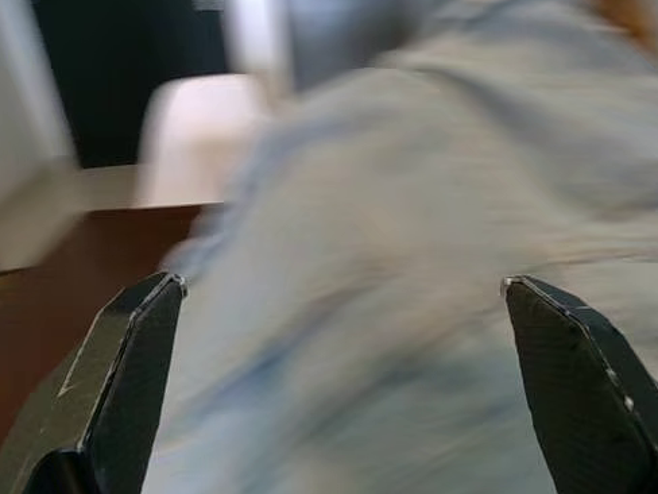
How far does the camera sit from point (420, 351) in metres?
0.15

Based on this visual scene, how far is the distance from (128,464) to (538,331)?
7.0cm

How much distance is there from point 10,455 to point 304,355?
0.12 metres

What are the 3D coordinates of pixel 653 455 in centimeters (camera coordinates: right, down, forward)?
(3.9, 2.5, 6.8)

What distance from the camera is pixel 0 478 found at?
0.203 ft

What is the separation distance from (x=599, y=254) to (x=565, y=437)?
0.10 m

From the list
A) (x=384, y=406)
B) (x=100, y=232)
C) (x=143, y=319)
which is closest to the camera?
(x=143, y=319)

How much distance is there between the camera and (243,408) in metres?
0.18

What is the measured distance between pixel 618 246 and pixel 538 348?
0.317 ft

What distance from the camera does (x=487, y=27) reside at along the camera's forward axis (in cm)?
35.3

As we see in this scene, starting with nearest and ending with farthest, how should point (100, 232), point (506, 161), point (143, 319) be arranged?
point (143, 319), point (506, 161), point (100, 232)

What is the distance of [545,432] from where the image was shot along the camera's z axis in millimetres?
94

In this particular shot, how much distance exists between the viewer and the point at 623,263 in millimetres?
169

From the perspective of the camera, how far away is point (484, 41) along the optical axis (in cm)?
34.6

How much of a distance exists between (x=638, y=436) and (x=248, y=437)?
0.13m

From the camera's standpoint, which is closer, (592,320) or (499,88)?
(592,320)

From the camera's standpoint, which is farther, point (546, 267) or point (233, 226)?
point (233, 226)

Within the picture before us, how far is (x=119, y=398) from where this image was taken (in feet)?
0.24

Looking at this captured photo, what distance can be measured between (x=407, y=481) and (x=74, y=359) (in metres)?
0.10

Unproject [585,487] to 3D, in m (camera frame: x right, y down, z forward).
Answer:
(0.037, 0.034, 0.081)

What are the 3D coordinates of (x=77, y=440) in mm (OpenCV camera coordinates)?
(-30, 23, 65)

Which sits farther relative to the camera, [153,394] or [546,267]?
[546,267]

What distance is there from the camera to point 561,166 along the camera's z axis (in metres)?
0.21
